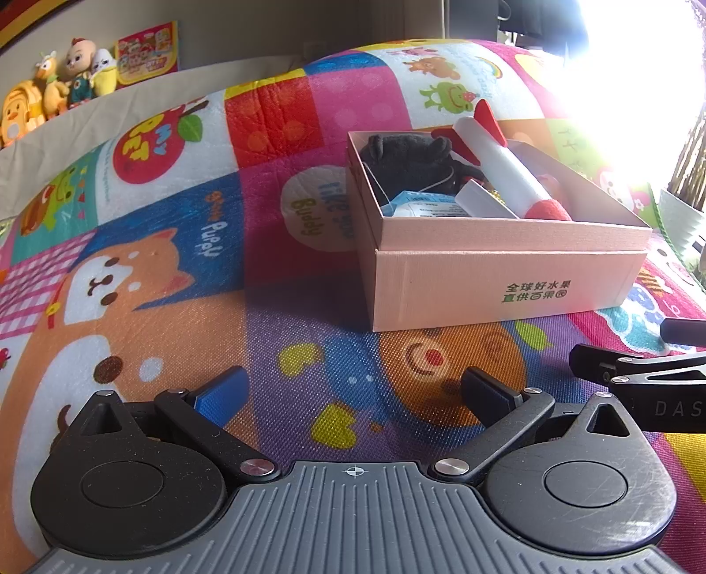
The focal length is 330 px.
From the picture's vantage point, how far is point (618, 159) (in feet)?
1.173

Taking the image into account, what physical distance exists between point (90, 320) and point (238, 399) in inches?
6.38

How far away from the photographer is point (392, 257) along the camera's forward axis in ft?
0.501

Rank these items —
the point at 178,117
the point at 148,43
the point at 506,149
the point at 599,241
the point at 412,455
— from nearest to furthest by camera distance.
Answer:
the point at 412,455, the point at 599,241, the point at 506,149, the point at 178,117, the point at 148,43

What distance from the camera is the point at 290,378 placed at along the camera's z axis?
15.8 centimetres

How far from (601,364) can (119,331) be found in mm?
288

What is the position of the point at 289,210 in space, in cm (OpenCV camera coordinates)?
(-6.3, -7.9, 31.3)

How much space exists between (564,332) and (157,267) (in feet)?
1.007

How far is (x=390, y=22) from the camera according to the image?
0.628 metres

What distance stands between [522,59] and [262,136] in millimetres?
433

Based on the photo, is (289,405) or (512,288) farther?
(512,288)

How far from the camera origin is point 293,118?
1.056ft

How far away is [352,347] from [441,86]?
33.7 cm

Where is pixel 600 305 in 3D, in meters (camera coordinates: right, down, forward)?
(0.180, 0.011, 0.192)

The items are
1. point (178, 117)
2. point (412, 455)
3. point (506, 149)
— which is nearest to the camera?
point (412, 455)

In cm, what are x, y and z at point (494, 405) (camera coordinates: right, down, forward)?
(4.9, 4.0, 10.3)

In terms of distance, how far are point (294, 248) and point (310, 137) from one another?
15.2 cm

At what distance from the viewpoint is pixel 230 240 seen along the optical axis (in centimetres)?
27.0

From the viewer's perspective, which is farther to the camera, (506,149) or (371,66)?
(371,66)

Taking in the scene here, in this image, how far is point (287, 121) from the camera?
1.056 feet

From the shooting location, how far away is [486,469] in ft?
0.204

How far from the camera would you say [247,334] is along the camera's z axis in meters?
0.182

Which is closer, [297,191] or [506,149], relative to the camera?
[506,149]
